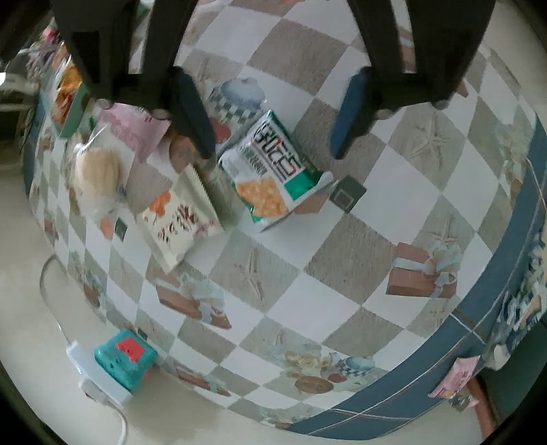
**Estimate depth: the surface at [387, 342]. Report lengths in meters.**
0.166

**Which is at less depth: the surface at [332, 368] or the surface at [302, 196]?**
surface at [302, 196]

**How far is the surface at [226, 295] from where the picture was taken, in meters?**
0.186

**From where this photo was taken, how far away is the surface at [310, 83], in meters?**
0.141

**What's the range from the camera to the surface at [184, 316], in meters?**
0.202

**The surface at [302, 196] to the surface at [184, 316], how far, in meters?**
0.191

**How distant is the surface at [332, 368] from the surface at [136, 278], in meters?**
0.256

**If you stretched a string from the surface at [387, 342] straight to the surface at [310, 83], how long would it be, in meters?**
0.257

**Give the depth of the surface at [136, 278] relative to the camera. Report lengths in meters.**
0.207

